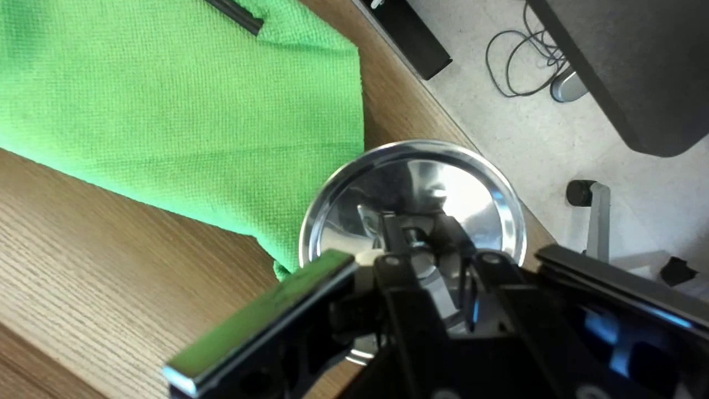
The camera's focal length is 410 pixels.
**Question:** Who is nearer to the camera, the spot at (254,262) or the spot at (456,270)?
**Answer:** the spot at (456,270)

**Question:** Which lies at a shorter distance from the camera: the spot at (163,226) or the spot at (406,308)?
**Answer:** the spot at (406,308)

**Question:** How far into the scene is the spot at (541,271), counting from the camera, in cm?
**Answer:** approx. 12.5 cm

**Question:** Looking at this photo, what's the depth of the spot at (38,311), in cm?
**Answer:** approx. 24.8 cm

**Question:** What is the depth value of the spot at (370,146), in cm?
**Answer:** approx. 23.2 cm

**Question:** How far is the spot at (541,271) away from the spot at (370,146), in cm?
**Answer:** approx. 12.9 cm

